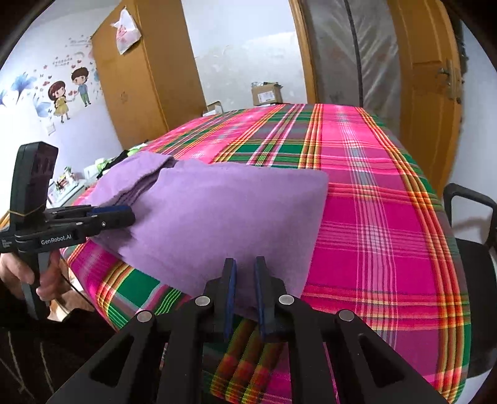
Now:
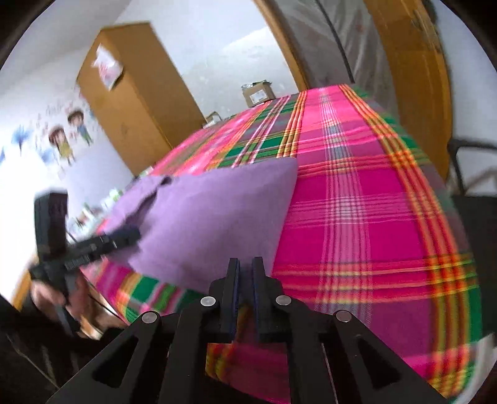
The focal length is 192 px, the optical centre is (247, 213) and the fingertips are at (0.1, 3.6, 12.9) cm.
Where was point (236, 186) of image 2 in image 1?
[265, 188]
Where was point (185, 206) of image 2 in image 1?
[198, 196]
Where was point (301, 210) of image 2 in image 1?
[332, 230]
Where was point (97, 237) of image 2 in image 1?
[82, 210]
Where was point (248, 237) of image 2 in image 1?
[278, 249]
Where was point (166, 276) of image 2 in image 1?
[170, 278]
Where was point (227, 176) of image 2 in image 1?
[253, 175]
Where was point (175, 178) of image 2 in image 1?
[179, 161]
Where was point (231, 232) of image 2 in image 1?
[258, 239]
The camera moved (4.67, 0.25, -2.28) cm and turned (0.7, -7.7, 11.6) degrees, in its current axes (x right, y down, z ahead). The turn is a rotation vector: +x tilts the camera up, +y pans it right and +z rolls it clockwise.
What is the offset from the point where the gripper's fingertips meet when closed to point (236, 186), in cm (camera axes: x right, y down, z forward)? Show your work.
Match in image 1: (265, 188)
Lens distortion: small
Corrected for the turn = (265, 188) rotated by (-0.7, 7.7, -11.6) degrees = (286, 184)
Parallax in x = 286 − 236 = 50 px
Pixels from centre = 286 − 247 = 39 px
Depth = (focal length × move right − pixels from centre × move ahead) / parallax = (192 × 4.67 − 39 × (-2.28)) / 50 = (896.64 − (-88.92)) / 50 = 985.56 / 50 = 19.7 cm
Right of the camera = (x − centre x) × depth / focal length = (236 − 247) × 19.7 / 192 = -1.1 cm
Down from the camera = (y − centre y) × depth / focal length = (186 − 213) × 19.7 / 192 = -2.8 cm
From the fingertips = (right, down, depth) − fingertips = (-1.1, -2.8, 19.7) − (0.1, 3.6, 12.9) = (-1.2, -6.4, 6.8) cm
Between the fingers? no
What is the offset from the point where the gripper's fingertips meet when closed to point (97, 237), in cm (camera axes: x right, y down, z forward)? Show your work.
Match in image 1: (82, 210)
Lens distortion: large, but it mostly cancels out here
Corrected for the turn = (82, 210) rotated by (-0.7, 7.7, -11.6) degrees = (125, 240)
Parallax in x = 125 − 97 = 28 px
Pixels from centre = 125 − 247 = -122 px
Depth = (focal length × move right − pixels from centre × move ahead) / parallax = (192 × 4.67 − (-122) × (-2.28)) / 28 = (896.64 − 278.16) / 28 = 618.48 / 28 = 22.1 cm
Right of the camera ≈ -22.5 cm
Down from the camera ≈ 3.6 cm
From the fingertips = (right, down, depth) − fingertips = (-22.5, 3.6, 22.1) − (0.1, 3.6, 12.9) = (-22.6, 0.0, 9.2) cm
Between the fingers? no
